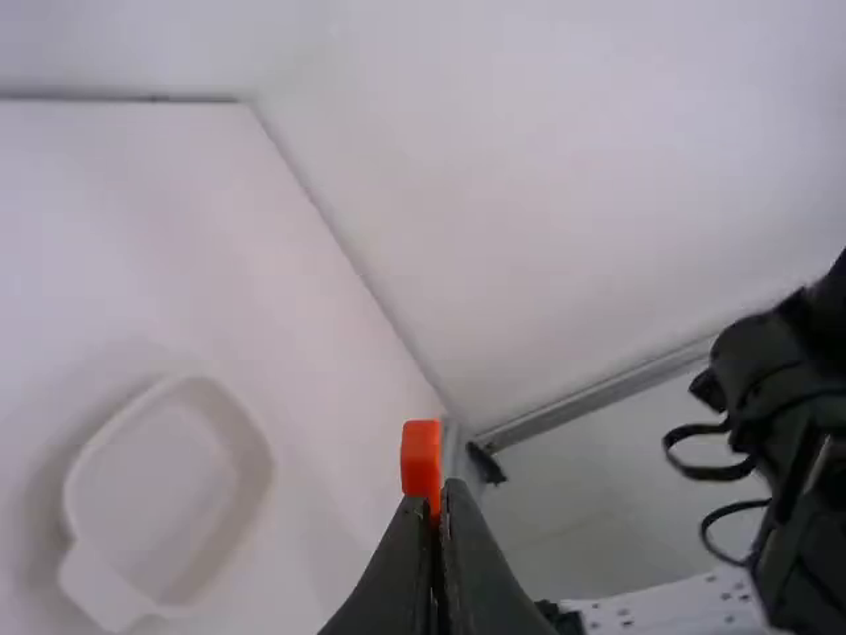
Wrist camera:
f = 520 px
Operator: Would moving the gripper 17 inches in its pointing direction leave it still before the white dish at 165,488?
Robot: Nope
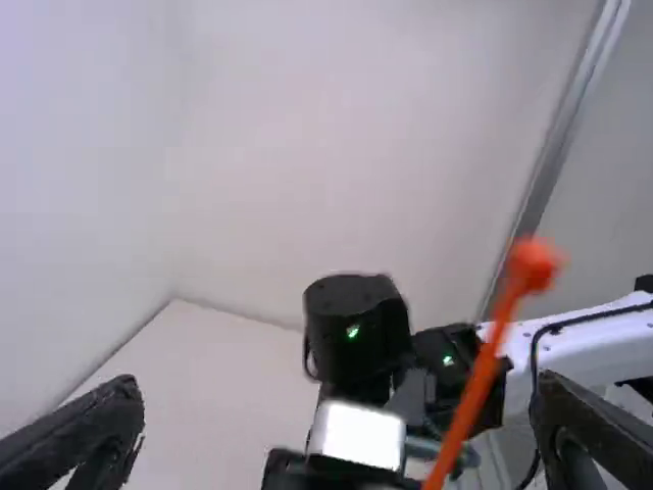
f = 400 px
Operator: Would moving the gripper 3 inches in its pointing direction leave it still before the green light at 352,332?
Robot: Yep
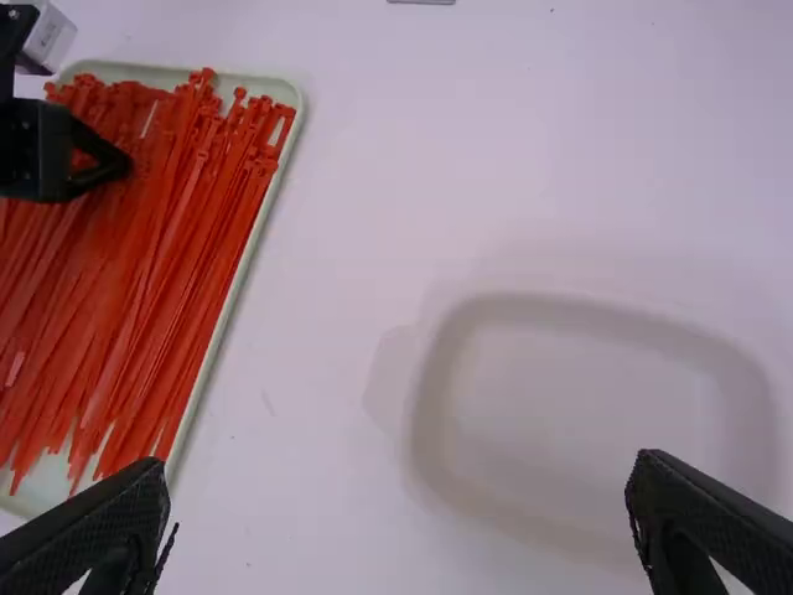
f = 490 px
Operator: Would moving the gripper 20 inches in its pointing direction leave it still before the tray at 45,489?
Robot: Nope
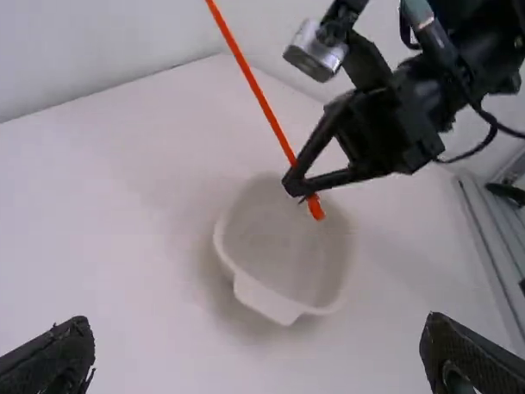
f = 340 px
Operator: Would moving the gripper 16 inches in its pointing direction leave it still before the white container at 286,259?
Robot: Nope
